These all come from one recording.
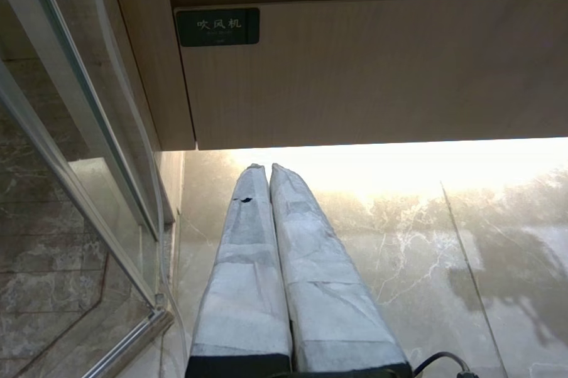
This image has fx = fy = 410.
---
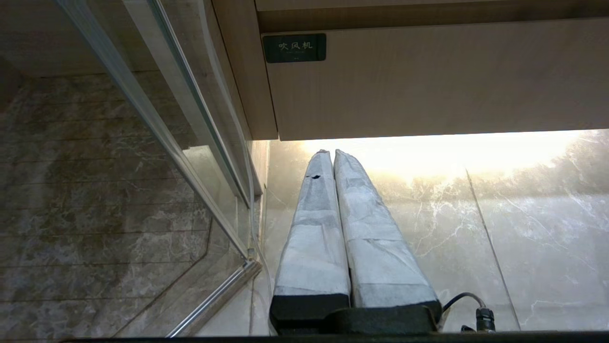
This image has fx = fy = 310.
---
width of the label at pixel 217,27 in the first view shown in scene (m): 0.043
